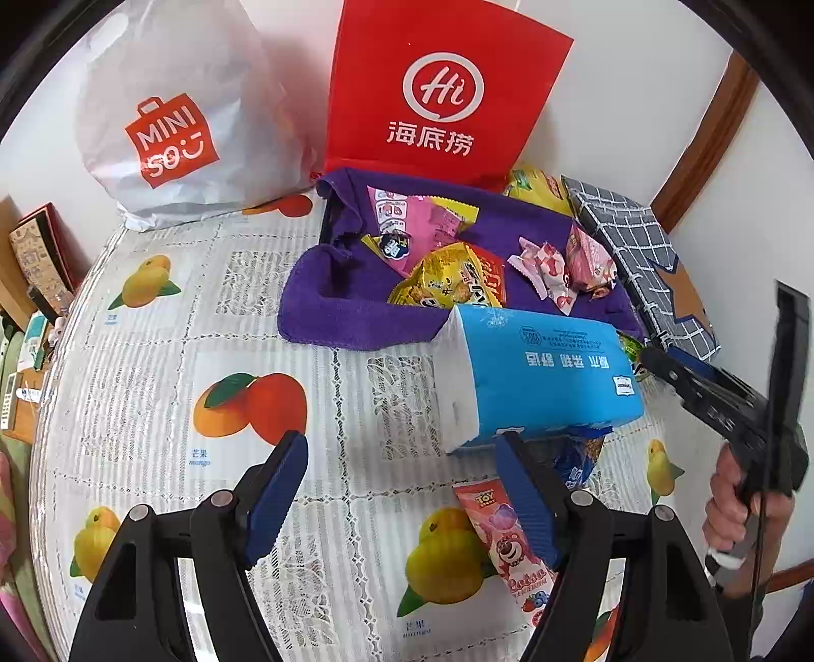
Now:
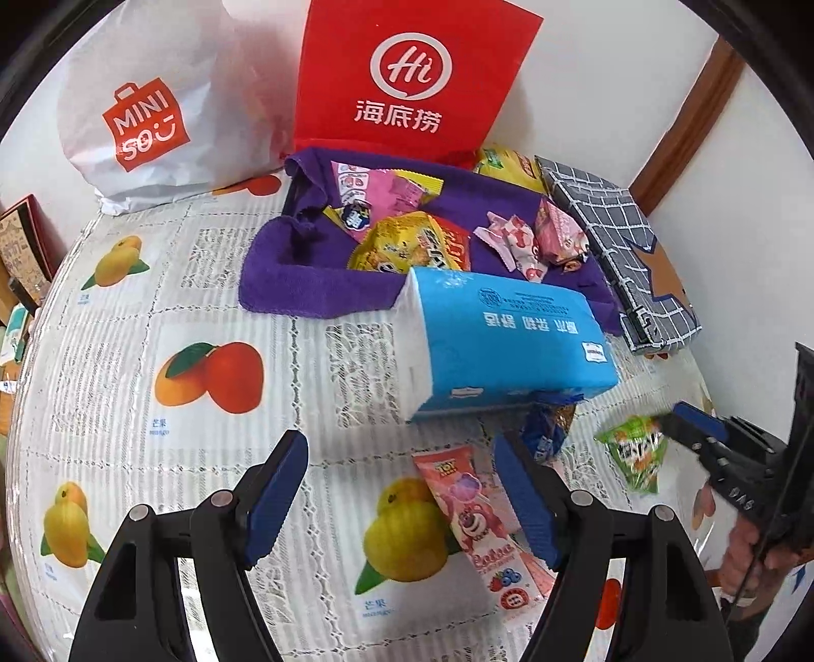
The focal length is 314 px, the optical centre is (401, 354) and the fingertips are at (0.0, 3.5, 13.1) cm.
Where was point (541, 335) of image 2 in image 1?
[576, 371]
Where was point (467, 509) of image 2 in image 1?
[505, 538]
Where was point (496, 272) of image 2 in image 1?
[532, 305]
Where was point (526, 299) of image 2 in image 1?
[563, 335]
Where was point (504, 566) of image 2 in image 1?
[537, 589]
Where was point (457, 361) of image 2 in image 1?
[501, 399]
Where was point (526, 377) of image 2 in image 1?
[562, 413]
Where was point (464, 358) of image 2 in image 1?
[508, 396]
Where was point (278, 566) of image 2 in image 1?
[323, 592]
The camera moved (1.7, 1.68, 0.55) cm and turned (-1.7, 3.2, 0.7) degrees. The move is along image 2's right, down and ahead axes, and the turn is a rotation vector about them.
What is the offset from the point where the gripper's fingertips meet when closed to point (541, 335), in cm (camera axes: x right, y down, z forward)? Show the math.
In image 1: (576, 371)
Lens distortion: too large to triangulate
Estimated depth ~ 18.5 cm
Right of the camera ~ 8.9 cm
Down from the camera ~ -1.2 cm
From the fingertips = (right, down, depth) - fingertips = (8.9, -1.2, 18.5) - (0.0, 3.5, 13.1) = (8.9, -4.7, 5.4) cm
Would closing now pinch that exact spot? no
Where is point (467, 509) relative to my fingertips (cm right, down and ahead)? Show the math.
In image 1: (505, 538)
Lens distortion: too large to triangulate
Estimated depth ~ 15.3 cm
Right of the camera ~ 3.6 cm
Down from the camera ~ 8.4 cm
From the fingertips = (right, down, depth) - fingertips = (3.6, 8.4, 15.3) - (0.0, 3.5, 13.1) = (3.6, 4.9, 2.2) cm
Would closing now pinch that exact spot? no
